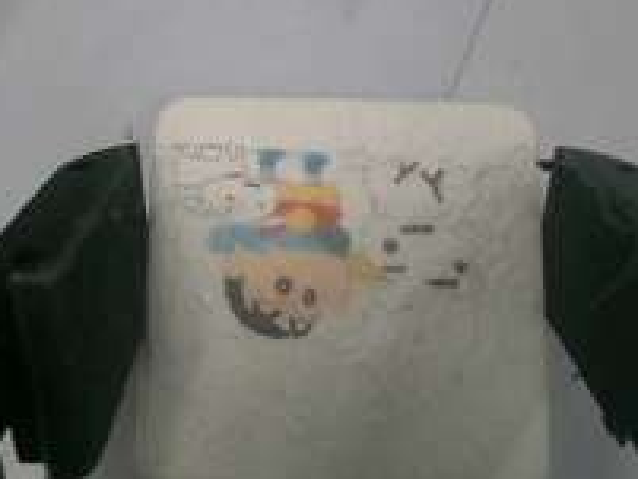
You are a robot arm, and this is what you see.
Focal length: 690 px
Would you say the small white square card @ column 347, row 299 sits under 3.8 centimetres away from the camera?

no

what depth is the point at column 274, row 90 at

11.9 centimetres

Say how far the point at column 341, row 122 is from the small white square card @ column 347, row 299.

2.4 centimetres

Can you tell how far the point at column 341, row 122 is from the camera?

9.3 centimetres

